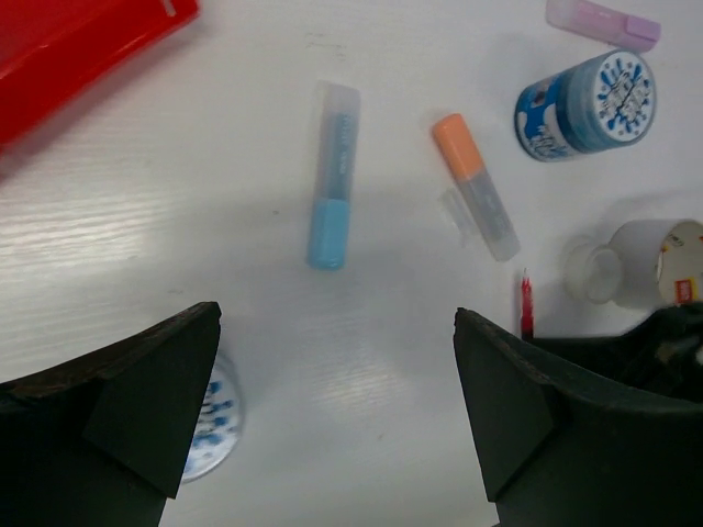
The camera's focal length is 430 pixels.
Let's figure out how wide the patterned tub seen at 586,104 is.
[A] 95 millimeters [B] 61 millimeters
B
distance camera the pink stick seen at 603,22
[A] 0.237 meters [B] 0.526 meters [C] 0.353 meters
C
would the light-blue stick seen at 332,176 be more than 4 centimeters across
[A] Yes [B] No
B
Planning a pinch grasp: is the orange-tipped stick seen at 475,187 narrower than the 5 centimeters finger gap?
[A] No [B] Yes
B
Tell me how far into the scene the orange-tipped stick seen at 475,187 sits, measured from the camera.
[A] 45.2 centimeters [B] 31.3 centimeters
B
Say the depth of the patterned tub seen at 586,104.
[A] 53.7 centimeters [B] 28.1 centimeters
B
